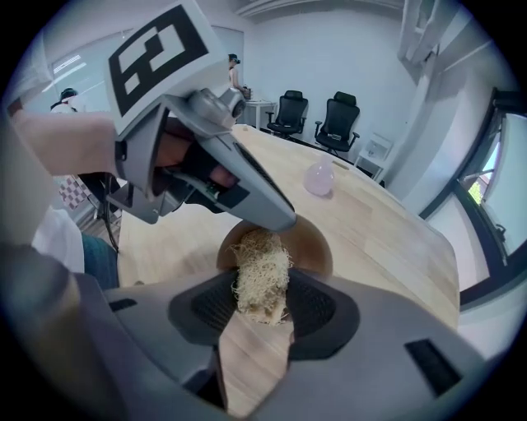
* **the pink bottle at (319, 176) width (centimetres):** 8.2
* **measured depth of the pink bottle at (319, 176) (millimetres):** 284
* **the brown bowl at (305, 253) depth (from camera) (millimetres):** 126
